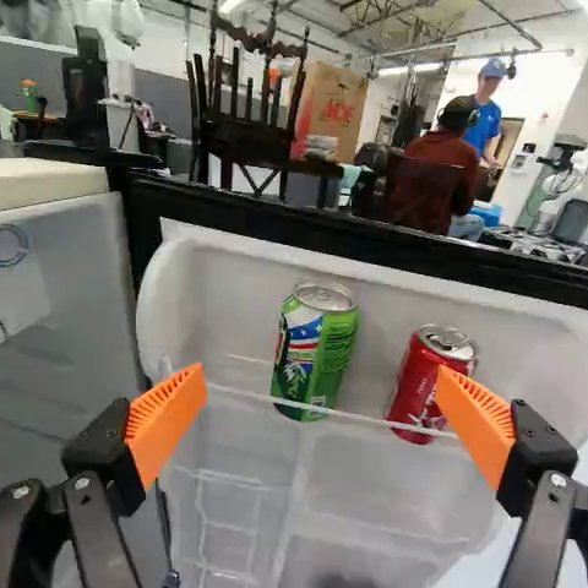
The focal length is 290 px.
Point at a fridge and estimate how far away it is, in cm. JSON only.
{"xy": [80, 282], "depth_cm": 28.9}
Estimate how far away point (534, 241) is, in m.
2.092
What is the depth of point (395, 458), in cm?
30.8
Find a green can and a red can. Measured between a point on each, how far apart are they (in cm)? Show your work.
Green can: at (319, 315), depth ≈ 21.3 cm
Red can: at (436, 346), depth ≈ 24.5 cm
Gap across the image ≈ 10.1 cm
Depth gap = 24.5 − 21.3 = 3.2 cm
Total distance = √(gap across the image² + depth gap²) = √(10.1² + 3.2²) = 10.6 cm
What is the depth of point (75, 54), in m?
2.196
